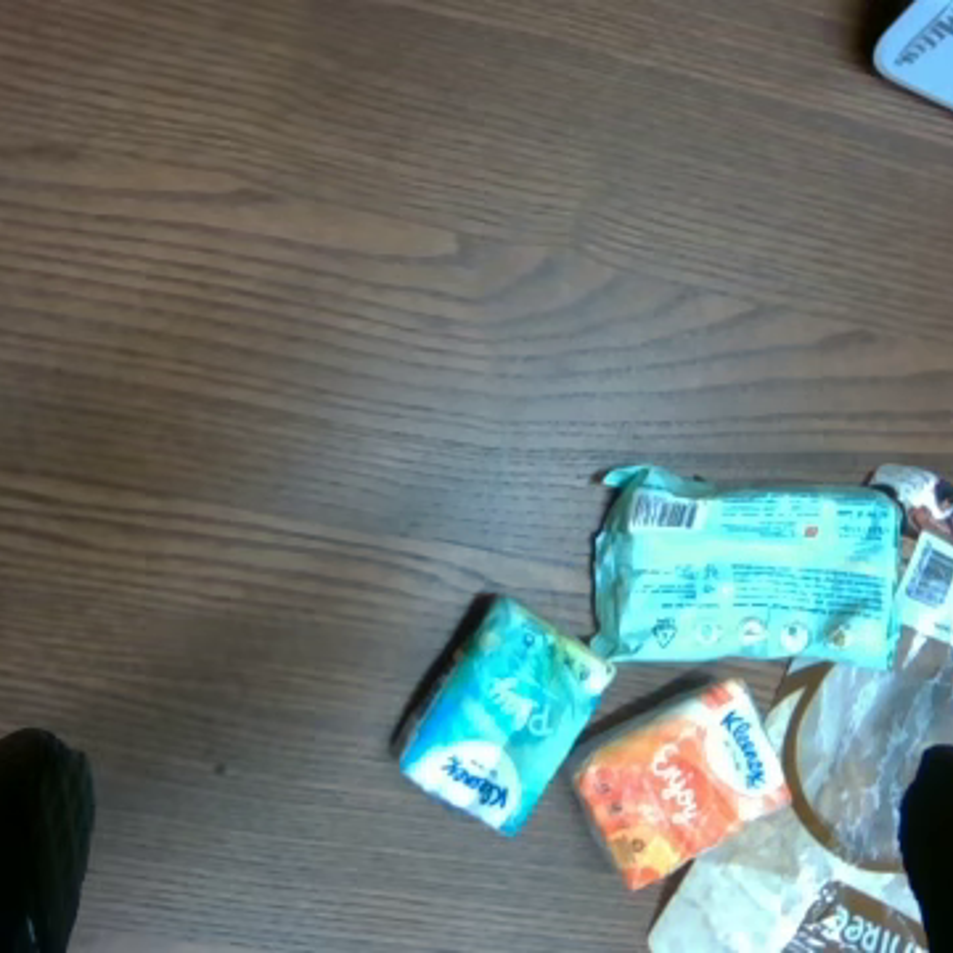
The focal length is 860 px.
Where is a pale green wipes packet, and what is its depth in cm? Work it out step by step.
Position in the image: (745, 573)
Endpoints: (597, 562), (895, 574)
Apparent span = sqrt((895 - 597)^2 + (574 - 562)^2) = 298 px
Physical span: about 11.5 cm
Depth = focal length * physical span / apparent span = 860 * 11.5 / 298 = 33.2 cm
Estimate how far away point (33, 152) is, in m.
0.315
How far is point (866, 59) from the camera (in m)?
0.377
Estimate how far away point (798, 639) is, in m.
0.334
